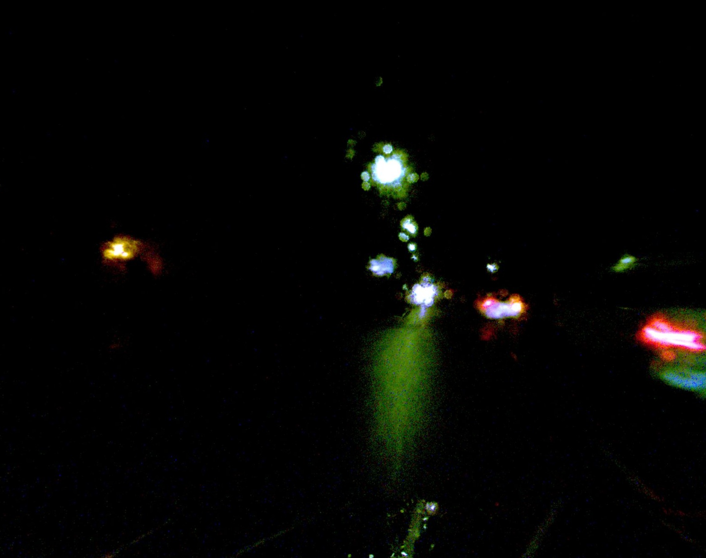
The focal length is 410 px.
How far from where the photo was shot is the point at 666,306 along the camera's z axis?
4650 mm

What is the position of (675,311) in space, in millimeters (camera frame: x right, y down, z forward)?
(4169, 397, 4751)

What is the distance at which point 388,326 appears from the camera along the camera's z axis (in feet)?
58.5

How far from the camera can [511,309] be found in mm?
18184

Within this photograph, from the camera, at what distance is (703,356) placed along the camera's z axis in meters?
3.70

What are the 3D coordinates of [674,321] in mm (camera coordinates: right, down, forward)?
(3683, 470, 4208)

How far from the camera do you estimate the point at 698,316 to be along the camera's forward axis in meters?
3.82

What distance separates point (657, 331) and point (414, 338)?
29.5ft

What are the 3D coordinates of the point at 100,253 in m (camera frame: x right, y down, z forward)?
(-18.16, -1.83, 33.95)

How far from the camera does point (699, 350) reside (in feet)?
12.3

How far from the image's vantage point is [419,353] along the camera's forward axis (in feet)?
34.3

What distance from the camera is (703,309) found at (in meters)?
3.77

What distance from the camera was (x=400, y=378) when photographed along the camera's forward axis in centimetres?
771
